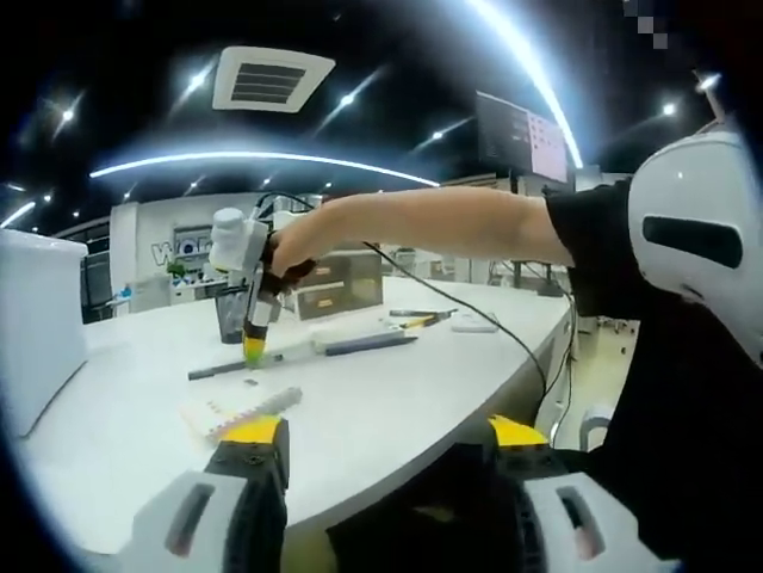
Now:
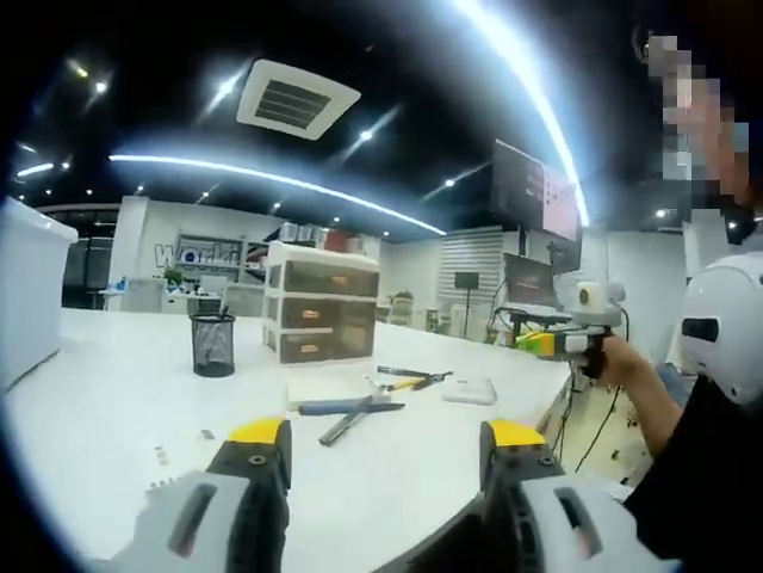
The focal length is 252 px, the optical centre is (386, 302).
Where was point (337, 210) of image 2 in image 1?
[329, 176]
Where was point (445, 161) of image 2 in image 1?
[429, 116]
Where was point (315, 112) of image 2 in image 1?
[292, 86]
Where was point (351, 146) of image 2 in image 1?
[333, 112]
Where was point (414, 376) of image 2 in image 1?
[423, 316]
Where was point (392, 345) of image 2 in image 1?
[401, 293]
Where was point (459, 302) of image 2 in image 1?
hidden
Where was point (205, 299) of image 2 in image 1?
[211, 284]
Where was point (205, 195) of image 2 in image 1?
[193, 185]
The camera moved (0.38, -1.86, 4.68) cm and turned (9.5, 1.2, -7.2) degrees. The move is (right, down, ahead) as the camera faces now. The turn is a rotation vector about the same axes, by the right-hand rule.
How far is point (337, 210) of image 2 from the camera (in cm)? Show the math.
Match in image 1: (329, 176)
Lens distortion: too large to triangulate
Depth ≈ 508.4 cm
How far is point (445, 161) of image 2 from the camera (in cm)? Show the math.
Match in image 1: (429, 116)
Lens distortion: too large to triangulate
Depth ≈ 298.3 cm
